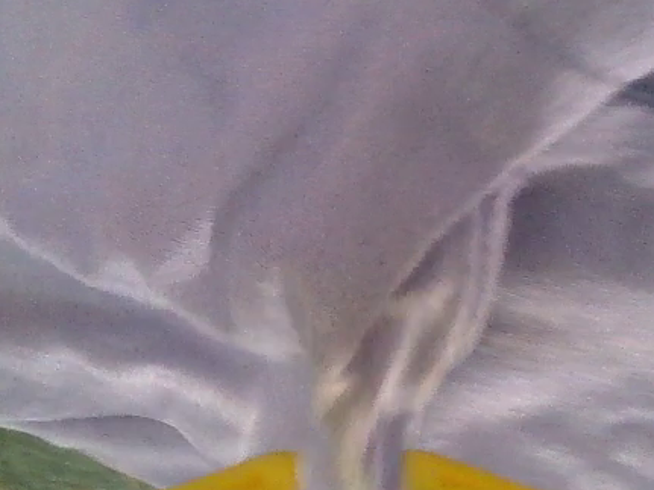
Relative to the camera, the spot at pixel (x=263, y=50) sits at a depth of 0.109m.
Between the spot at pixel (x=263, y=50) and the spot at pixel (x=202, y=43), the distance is 0.013m.
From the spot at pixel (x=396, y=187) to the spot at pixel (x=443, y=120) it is 0.013m.
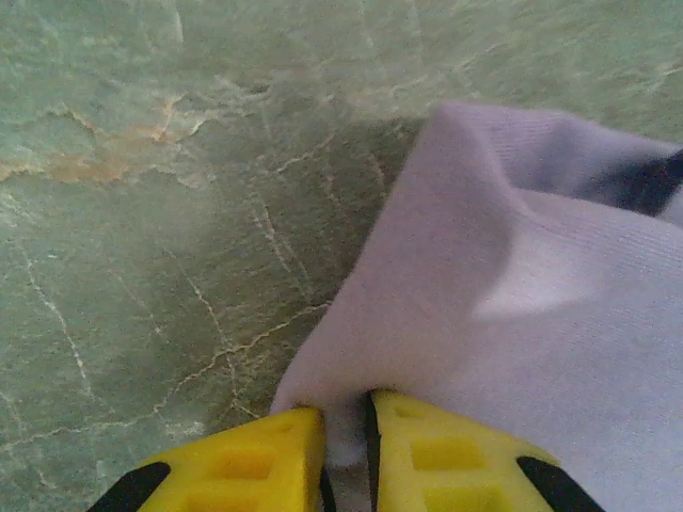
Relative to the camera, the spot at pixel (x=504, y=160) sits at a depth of 0.093m.
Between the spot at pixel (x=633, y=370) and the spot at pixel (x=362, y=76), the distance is 0.102m.
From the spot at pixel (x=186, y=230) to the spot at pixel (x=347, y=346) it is 0.041m.
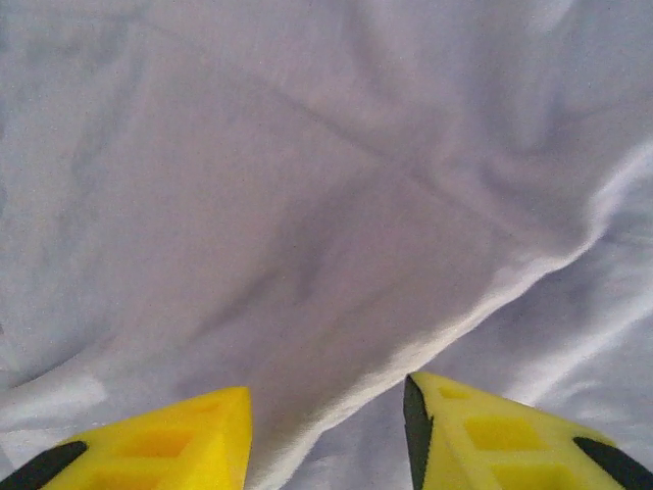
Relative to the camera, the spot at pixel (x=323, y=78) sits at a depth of 0.126m.
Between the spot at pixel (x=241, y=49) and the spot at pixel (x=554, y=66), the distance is 0.095m.
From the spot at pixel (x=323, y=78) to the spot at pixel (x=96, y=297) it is 0.116m.
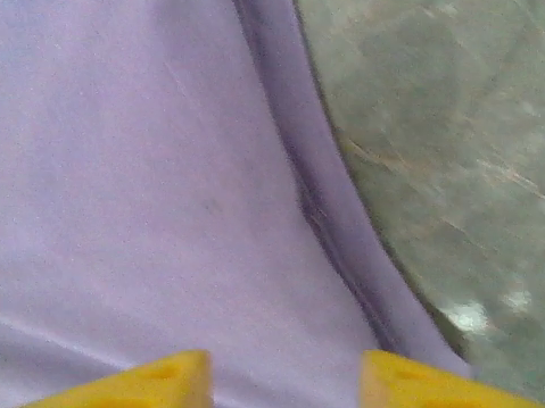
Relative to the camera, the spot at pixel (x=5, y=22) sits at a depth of 0.159m.
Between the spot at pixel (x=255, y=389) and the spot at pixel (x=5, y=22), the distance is 0.158m.
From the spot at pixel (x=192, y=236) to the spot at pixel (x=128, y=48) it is 0.066m.
